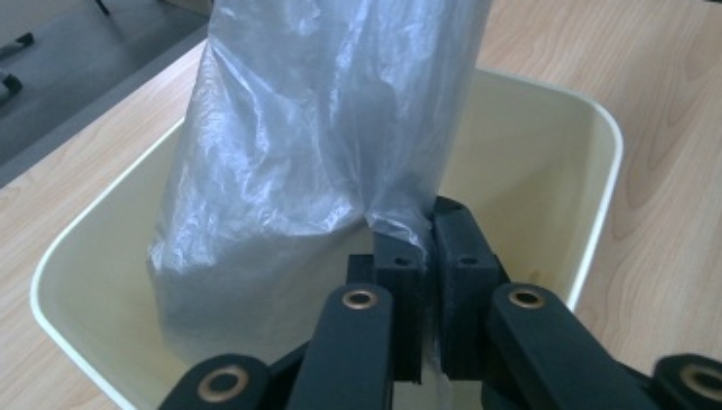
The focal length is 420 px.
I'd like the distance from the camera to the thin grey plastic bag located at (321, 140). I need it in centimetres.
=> Around 9.4 centimetres.
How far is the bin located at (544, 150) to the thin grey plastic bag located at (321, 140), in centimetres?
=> Around 11.2 centimetres.
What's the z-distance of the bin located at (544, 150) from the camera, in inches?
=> Around 6.7 inches.
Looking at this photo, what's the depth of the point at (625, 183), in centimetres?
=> Around 28.6 centimetres.
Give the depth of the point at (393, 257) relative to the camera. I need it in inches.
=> Around 3.2 inches.
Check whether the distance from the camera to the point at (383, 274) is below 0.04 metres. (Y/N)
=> N.
